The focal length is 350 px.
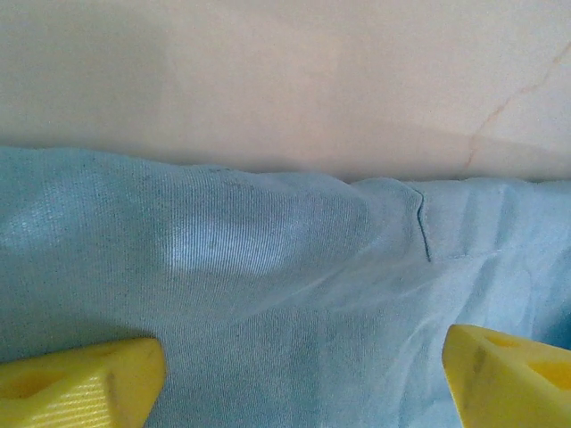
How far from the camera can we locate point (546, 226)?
0.155 metres

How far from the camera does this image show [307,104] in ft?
0.279

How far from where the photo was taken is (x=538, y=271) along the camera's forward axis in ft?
0.555

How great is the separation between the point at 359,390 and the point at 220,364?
5.9 cm

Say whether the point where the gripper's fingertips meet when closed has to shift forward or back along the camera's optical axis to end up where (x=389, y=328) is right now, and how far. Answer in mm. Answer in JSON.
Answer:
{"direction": "forward", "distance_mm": 33}

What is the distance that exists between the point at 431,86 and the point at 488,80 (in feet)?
0.086

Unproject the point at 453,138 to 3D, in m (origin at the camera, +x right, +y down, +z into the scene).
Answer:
(0.055, -0.024, 0.114)

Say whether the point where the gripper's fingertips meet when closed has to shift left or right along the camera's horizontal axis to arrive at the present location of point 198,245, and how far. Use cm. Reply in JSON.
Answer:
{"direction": "left", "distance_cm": 2.1}

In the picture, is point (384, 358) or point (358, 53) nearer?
point (358, 53)

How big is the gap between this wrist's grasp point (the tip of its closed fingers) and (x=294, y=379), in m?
0.023

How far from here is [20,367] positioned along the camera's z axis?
70 millimetres

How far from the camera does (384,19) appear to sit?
88mm

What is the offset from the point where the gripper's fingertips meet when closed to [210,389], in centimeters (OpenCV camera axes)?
(-2.2, 1.3, 0.2)

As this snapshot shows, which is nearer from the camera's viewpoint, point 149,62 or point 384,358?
point 149,62

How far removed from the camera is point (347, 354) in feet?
0.389

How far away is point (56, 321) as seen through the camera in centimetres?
7.0

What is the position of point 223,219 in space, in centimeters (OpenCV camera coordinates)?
(-1.4, 0.1, 7.7)

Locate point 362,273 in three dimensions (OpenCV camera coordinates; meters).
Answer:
(0.024, 0.019, 0.109)

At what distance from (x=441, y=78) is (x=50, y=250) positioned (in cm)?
10.8

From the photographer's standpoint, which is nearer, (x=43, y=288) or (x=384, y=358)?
(x=43, y=288)

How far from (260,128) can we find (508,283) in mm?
142

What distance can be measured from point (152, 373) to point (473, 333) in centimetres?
7.6

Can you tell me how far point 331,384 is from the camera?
4.64 inches

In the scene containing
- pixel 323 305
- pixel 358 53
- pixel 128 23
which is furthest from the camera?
pixel 323 305

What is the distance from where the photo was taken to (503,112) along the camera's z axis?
0.122 metres

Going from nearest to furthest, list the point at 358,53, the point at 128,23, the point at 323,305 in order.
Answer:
the point at 128,23, the point at 358,53, the point at 323,305

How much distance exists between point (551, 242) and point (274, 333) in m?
0.144
